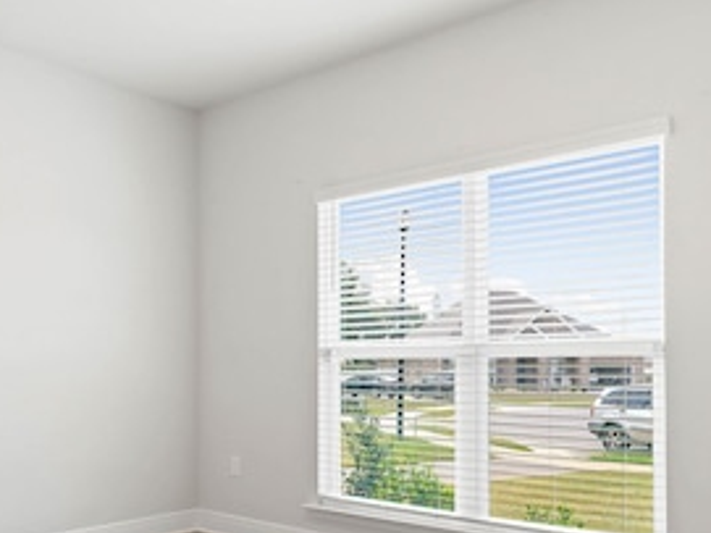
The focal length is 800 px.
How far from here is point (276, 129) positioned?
480 cm

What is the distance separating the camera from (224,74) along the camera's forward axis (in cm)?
464

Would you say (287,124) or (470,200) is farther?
(287,124)

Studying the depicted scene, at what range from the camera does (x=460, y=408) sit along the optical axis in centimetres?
392

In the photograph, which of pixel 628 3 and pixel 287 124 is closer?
pixel 628 3

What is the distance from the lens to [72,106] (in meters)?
4.45

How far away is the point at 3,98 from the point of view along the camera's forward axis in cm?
410

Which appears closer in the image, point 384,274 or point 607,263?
point 607,263

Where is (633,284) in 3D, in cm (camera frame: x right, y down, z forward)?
(114, 10, 351)

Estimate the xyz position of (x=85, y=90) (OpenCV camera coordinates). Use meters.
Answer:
(-1.56, -0.99, 4.54)

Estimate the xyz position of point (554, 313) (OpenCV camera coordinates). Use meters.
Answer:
(0.87, 0.23, 3.70)

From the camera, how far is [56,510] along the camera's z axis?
4.09m

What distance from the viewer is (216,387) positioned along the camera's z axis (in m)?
4.89

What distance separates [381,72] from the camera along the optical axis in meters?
4.38

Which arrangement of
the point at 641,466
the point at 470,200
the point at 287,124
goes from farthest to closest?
the point at 287,124
the point at 470,200
the point at 641,466

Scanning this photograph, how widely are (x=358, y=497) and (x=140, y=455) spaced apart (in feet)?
4.46

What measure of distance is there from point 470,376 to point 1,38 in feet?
9.55

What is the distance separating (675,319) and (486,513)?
1223 mm

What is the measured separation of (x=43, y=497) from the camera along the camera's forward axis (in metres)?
4.02

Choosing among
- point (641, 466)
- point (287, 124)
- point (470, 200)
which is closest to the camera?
point (641, 466)

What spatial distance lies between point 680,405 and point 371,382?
5.20 ft

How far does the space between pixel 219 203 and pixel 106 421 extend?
1539 millimetres

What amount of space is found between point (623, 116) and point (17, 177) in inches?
116
